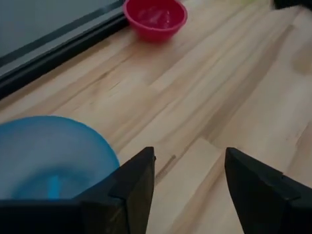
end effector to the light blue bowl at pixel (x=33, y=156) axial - 148 millimetres
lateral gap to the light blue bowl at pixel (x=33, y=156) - 194 millimetres to the left
